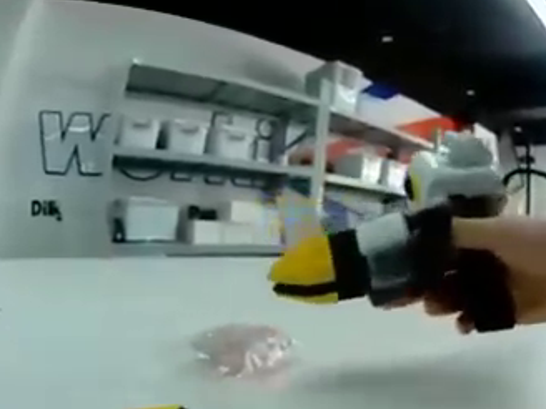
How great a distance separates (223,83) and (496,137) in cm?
433.6

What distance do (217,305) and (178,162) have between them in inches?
84.30

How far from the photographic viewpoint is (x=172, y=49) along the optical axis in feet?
9.114

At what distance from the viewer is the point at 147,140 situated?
7.544ft

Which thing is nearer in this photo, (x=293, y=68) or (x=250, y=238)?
(x=250, y=238)

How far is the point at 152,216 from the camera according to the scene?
240.6 centimetres

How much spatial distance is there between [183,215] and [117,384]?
272.5 cm

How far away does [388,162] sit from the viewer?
10.344 ft

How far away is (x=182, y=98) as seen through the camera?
110.78 inches

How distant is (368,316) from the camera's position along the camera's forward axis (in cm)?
43.6

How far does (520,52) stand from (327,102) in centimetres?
230.8

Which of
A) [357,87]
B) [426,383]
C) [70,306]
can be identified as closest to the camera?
[426,383]

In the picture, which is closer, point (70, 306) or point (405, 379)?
point (405, 379)

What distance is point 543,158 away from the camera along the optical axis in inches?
171.88

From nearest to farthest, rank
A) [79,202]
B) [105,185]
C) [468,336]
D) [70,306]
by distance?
[468,336] < [70,306] < [105,185] < [79,202]

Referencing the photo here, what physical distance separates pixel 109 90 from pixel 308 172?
5.842 feet

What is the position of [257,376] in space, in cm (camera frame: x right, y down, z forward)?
(-1.7, 12.7, 24.5)

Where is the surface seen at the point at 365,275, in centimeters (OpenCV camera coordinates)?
(6.5, 5.0, 24.1)

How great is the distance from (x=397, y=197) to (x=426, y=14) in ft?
6.445

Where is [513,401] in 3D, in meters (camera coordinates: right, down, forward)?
(0.160, 0.135, 0.172)

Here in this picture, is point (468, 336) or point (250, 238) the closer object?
point (468, 336)

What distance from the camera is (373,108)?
3.597 m

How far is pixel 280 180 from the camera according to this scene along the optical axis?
3.134 meters
